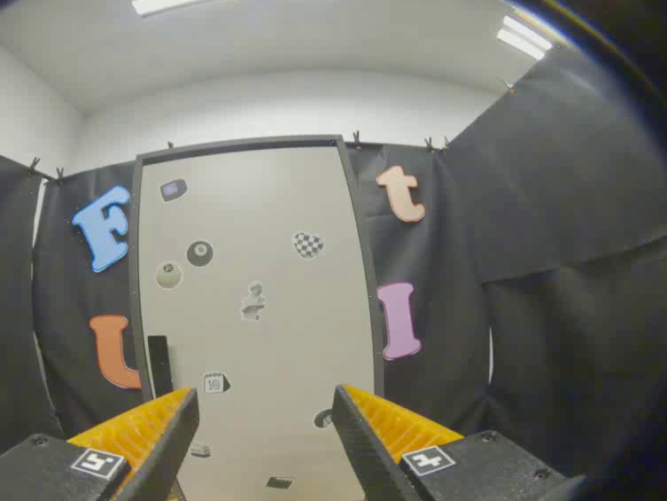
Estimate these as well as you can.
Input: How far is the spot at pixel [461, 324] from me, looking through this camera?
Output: 100.1 centimetres
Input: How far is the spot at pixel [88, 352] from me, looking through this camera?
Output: 69.0 centimetres
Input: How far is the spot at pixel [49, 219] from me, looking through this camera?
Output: 74.5 centimetres
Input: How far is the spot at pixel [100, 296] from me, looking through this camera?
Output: 76.4 centimetres
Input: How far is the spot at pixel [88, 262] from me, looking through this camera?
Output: 78.4 centimetres
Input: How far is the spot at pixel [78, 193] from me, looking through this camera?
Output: 83.2 centimetres
